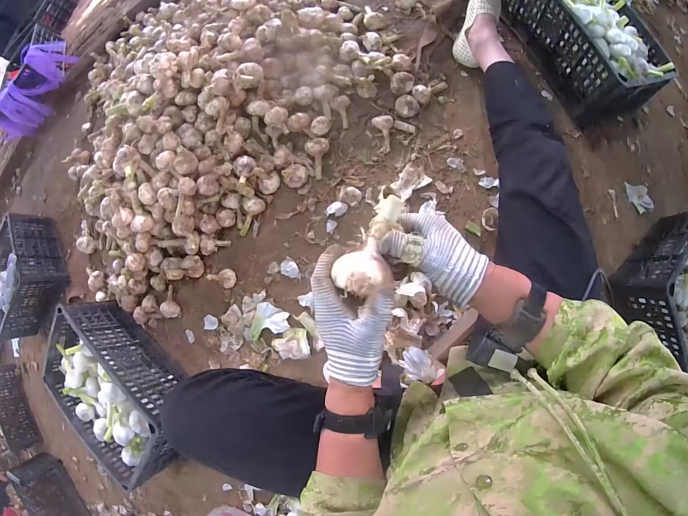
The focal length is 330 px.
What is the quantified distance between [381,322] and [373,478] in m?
0.186

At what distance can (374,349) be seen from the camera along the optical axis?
1.018ft

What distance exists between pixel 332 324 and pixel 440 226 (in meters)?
0.148

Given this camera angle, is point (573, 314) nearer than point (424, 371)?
Yes

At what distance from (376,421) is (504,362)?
154mm

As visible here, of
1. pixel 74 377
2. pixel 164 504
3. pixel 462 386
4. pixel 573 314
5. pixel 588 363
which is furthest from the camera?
pixel 164 504

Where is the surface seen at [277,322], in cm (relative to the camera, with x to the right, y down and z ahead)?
(-14.3, 13.7, 68.3)

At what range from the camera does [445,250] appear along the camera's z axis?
308mm

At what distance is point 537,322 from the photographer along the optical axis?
274 millimetres

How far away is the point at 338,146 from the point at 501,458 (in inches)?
26.06

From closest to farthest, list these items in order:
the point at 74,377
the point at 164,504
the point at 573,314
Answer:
the point at 573,314 < the point at 74,377 < the point at 164,504

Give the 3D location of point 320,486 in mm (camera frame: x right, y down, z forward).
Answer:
(-22, 253, 298)

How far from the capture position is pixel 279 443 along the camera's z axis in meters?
0.347

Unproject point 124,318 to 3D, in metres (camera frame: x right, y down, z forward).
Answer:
(-0.614, 0.160, 0.754)

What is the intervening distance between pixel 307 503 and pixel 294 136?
27.45 inches

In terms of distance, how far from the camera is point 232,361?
2.361 feet

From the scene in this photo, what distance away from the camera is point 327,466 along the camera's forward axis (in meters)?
0.311

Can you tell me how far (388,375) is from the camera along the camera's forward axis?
1.647ft

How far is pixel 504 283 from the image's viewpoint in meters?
0.290

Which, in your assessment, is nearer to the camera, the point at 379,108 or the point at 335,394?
the point at 335,394

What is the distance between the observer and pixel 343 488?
0.287m

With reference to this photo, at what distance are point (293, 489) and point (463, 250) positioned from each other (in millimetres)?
354

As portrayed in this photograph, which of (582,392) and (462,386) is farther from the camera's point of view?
(462,386)
